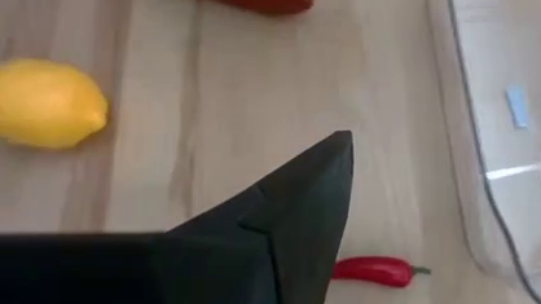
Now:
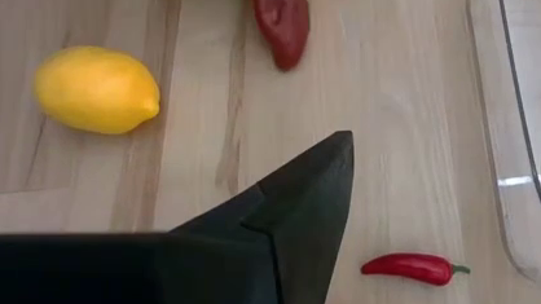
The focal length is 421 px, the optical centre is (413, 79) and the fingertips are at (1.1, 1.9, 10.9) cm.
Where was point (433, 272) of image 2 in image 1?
[393, 275]
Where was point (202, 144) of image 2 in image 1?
[154, 155]
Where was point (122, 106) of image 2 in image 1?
[67, 120]
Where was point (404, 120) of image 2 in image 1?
[364, 121]
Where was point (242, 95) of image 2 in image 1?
[197, 104]
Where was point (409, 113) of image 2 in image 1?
[369, 113]
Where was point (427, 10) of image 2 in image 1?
[386, 10]
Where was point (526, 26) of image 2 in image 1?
[487, 22]
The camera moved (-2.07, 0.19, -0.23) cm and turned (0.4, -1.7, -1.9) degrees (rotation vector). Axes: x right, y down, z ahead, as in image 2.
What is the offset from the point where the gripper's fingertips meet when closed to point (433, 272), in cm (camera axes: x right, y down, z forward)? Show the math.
Match in image 1: (393, 275)
Lens distortion: small
With the camera's turn undone = (393, 275) rotated by (-0.4, 1.7, 1.9) degrees = (399, 278)
Parallax in x = 399 - 433 = -34 px
Pixels from centre = 399 - 413 = -14 px
Depth = (focal length * move right - pixels from centre * move ahead) / parallax = (421 * (-2.07) - (-14) * (-0.23)) / (-34) = (-871.47 - 3.22) / (-34) = -874.69 / (-34) = 25.7 cm
Right of the camera = (x - centre x) * depth / focal length = (433 - 413) * 25.7 / 421 = 1.2 cm
Down from the camera = (y - centre y) * depth / focal length = (272 - 79) * 25.7 / 421 = 11.8 cm
Offset = (right, down, depth) - fingertips = (1.2, 11.8, 25.7) - (1.1, 1.9, 10.9) = (0.1, 9.9, 14.8) cm
Between the fingers? no
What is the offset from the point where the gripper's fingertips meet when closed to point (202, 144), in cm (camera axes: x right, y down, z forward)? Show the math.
Match in image 1: (154, 155)
Lens distortion: small
With the camera's turn undone = (154, 155) rotated by (-0.4, 1.7, 1.9) degrees = (168, 148)
Parallax in x = 168 - 202 = -34 px
Pixels from centre = 168 - 413 = -245 px
Depth = (focal length * move right - pixels from centre * move ahead) / parallax = (421 * (-2.07) - (-245) * (-0.23)) / (-34) = (-871.47 - 56.35) / (-34) = -927.82 / (-34) = 27.3 cm
Right of the camera = (x - centre x) * depth / focal length = (202 - 413) * 27.3 / 421 = -13.7 cm
Down from the camera = (y - centre y) * depth / focal length = (144 - 79) * 27.3 / 421 = 4.2 cm
Offset = (right, down, depth) - fingertips = (-13.7, 4.2, 27.3) - (1.1, 1.9, 10.9) = (-14.8, 2.3, 16.4) cm
Between the fingers? no
